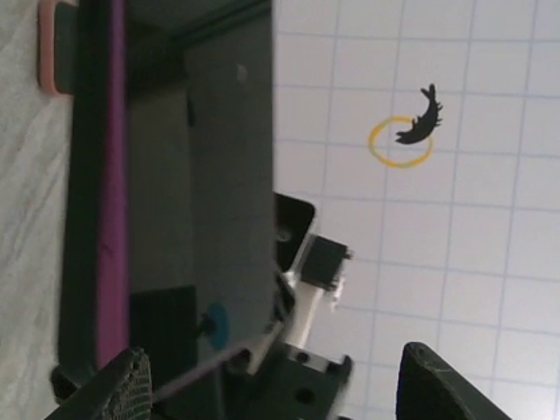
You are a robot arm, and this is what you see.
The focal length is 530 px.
**Question:** Which is nearer in depth, pixel (15, 412) or pixel (88, 294)?
**Answer:** pixel (88, 294)

**Question:** How far from pixel (32, 329) is pixel (88, 294) in millimetres?
**Answer:** 364

**Question:** Is pixel (242, 178) set back farther from the camera than pixel (143, 339)? Yes or no?
**Answer:** yes

**Question:** Say whether pixel (535, 256) is located less than 1600 millimeters from the camera that shot this. Yes or no?
**Answer:** yes

**Question:** How do pixel (32, 329) and pixel (70, 260) compare, which is closer to the camera?
**Answer:** pixel (70, 260)

**Question:** Judging from the image, how far is pixel (15, 412) from pixel (143, 339) in millimetres?
**Answer:** 372

